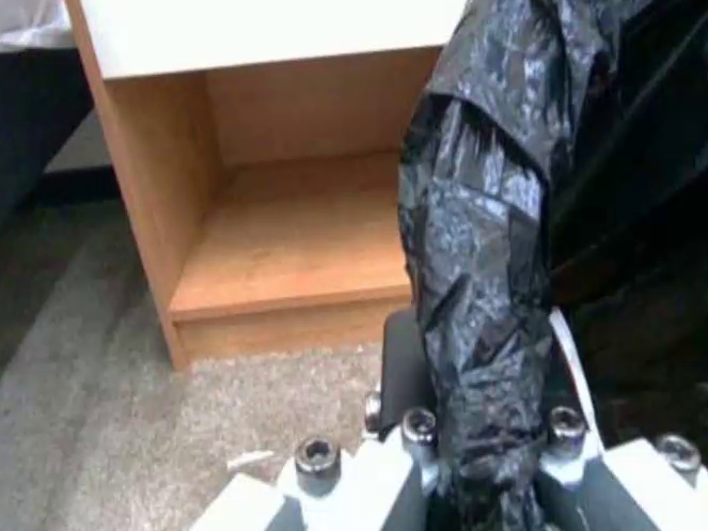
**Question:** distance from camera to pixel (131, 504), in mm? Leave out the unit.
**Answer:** 547

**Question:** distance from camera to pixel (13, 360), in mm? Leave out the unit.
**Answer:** 718

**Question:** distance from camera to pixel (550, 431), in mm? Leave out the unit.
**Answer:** 92

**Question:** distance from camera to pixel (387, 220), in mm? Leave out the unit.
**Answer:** 721

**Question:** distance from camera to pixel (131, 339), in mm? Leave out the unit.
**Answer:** 721

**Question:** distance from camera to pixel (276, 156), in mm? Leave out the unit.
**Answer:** 882

